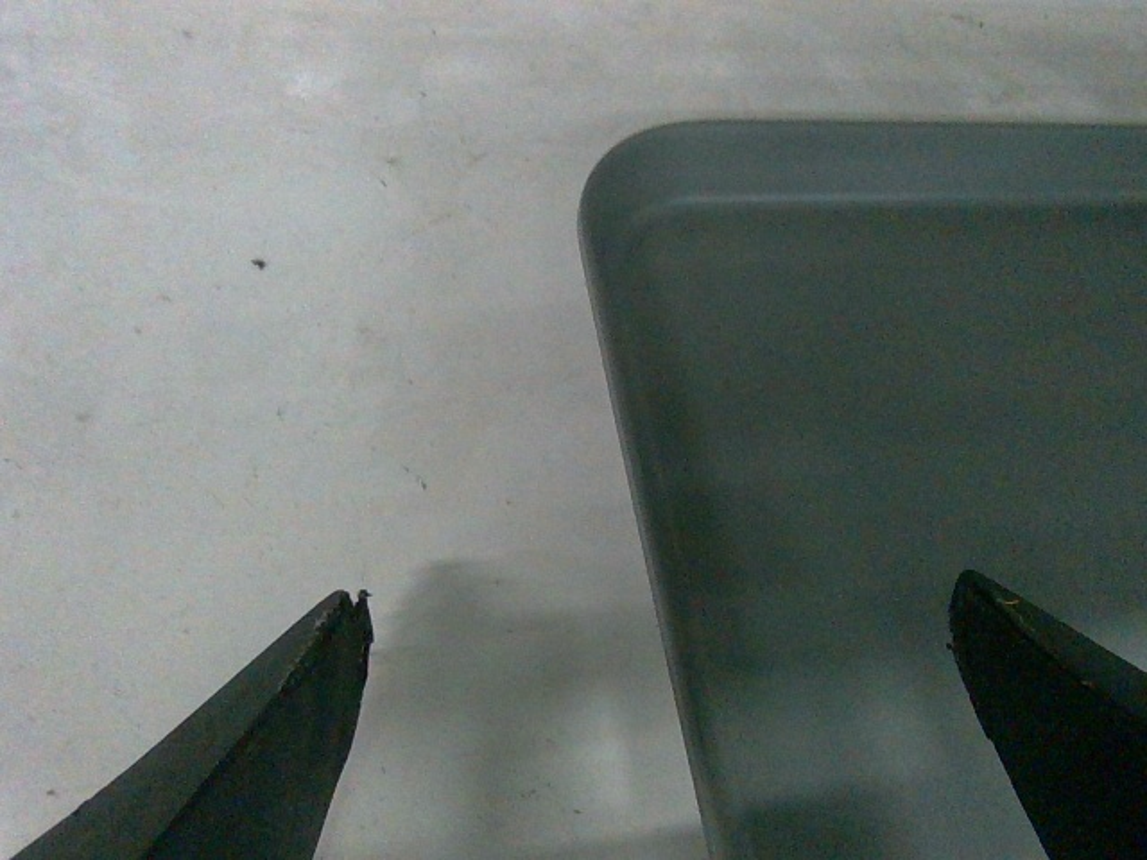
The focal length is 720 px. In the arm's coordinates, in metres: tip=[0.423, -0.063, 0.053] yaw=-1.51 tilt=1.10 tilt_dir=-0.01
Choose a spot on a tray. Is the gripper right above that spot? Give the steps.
Tray: pixel (873, 326)
Spot straight below the gripper: (626, 644)
Error right in the image ≈ 0.059 m
Error up in the image ≈ 0.071 m
Image right, in the arm's axes = (cos(yaw), sin(yaw)) = (cos(-1.51), sin(-1.51)) = (0.061, -0.998)
Image up, in the arm's axes = (-sin(yaw), cos(yaw)) = (0.998, 0.061)
Move = error right × image right + error up × image up = 0.059 × (0.061, -0.998) + 0.071 × (0.998, 0.061) = (0.074, -0.055) m
Target = tip + move = (0.423, -0.063) + (0.074, -0.055) = (0.497, -0.118) m
Length of the move = √(0.074² + (-0.055)²) = 0.092 m
Lined up (within 0.02 m)? 0.092 ≥ 0.02, so no
